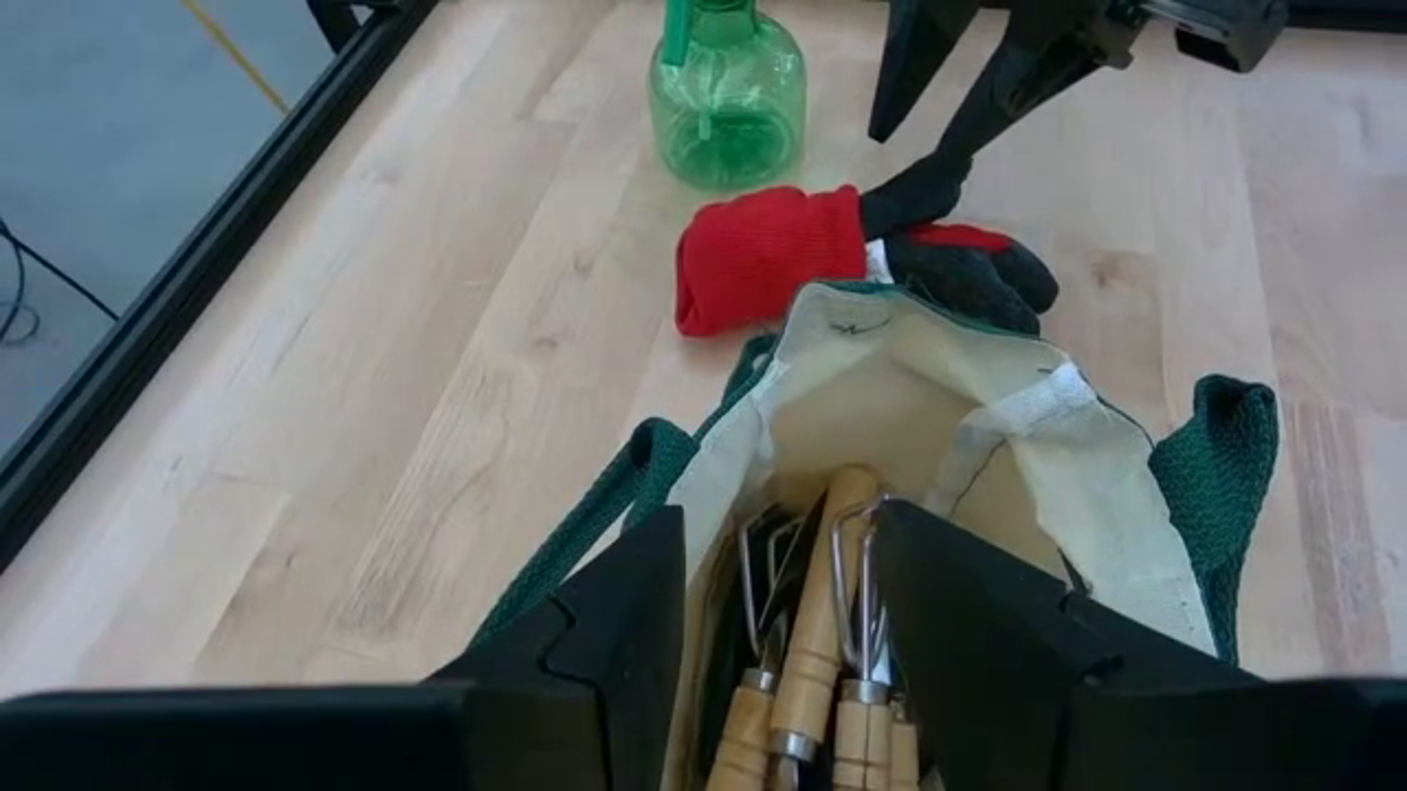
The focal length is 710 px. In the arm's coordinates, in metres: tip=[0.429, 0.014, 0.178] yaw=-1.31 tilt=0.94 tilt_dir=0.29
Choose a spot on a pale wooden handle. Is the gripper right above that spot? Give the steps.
Pale wooden handle: at (862, 717)
Where the gripper would land: (766, 697)
Error right in the image: about 0.027 m
Error up in the image: about -0.006 m
Image right, in the arm's axes = (cos(yaw), sin(yaw)) = (cos(-1.31), sin(-1.31)) = (0.258, -0.966)
Image up, in the arm's axes = (-sin(yaw), cos(yaw)) = (0.966, 0.258)
Move = error right * image right + error up * image up = 0.027 * (0.258, -0.966) + (-0.006) * (0.966, 0.258) = (0.001, -0.028) m
Target = tip + move = (0.429, 0.014) + (0.001, -0.028) = (0.430, -0.014) m
Distance to move = sqrt(0.001^2 + (-0.028)^2) = 0.028 m
Lined up (within 0.02 m)? 0.028 >= 0.02, so no
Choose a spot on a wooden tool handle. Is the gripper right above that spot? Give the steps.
Wooden tool handle: at (814, 649)
Where the gripper would land: (766, 697)
Error right in the image: about 0.014 m
Error up in the image: about 0.011 m
Image right, in the arm's axes = (cos(yaw), sin(yaw)) = (cos(-1.31), sin(-1.31)) = (0.258, -0.966)
Image up, in the arm's axes = (-sin(yaw), cos(yaw)) = (0.966, 0.258)
Move = error right * image right + error up * image up = 0.014 * (0.258, -0.966) + 0.011 * (0.966, 0.258) = (0.014, -0.011) m
Target = tip + move = (0.429, 0.014) + (0.014, -0.011) = (0.443, 0.003) m
Distance to move = sqrt(0.014^2 + (-0.011)^2) = 0.018 m
Lined up (within 0.02 m)? 0.018 < 0.02, so yes
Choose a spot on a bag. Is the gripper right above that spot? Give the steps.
Bag: at (895, 387)
Where the gripper would land: (766, 697)
Error right in the image: about 0.039 m
Error up in the image: about 0.068 m
Image right, in the arm's axes = (cos(yaw), sin(yaw)) = (cos(-1.31), sin(-1.31)) = (0.258, -0.966)
Image up, in the arm's axes = (-sin(yaw), cos(yaw)) = (0.966, 0.258)
Move = error right * image right + error up * image up = 0.039 * (0.258, -0.966) + 0.068 * (0.966, 0.258) = (0.076, -0.020) m
Target = tip + move = (0.429, 0.014) + (0.076, -0.020) = (0.505, -0.006) m
Distance to move = sqrt(0.076^2 + (-0.020)^2) = 0.079 m
Lined up (within 0.02 m)? 0.079 >= 0.02, so no
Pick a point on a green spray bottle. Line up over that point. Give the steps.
Green spray bottle: at (726, 64)
Where the gripper would land: (766, 697)
Error right in the image: about -0.006 m
Error up in the image: about 0.300 m
Image right, in the arm's axes = (cos(yaw), sin(yaw)) = (cos(-1.31), sin(-1.31)) = (0.258, -0.966)
Image up, in the arm's axes = (-sin(yaw), cos(yaw)) = (0.966, 0.258)
Move = error right * image right + error up * image up = -0.006 * (0.258, -0.966) + 0.300 * (0.966, 0.258) = (0.288, 0.083) m
Target = tip + move = (0.429, 0.014) + (0.288, 0.083) = (0.717, 0.097) m
Distance to move = sqrt(0.288^2 + 0.083^2) = 0.300 m
Lined up before moving (within 0.02 m)? 0.300 >= 0.02, so no
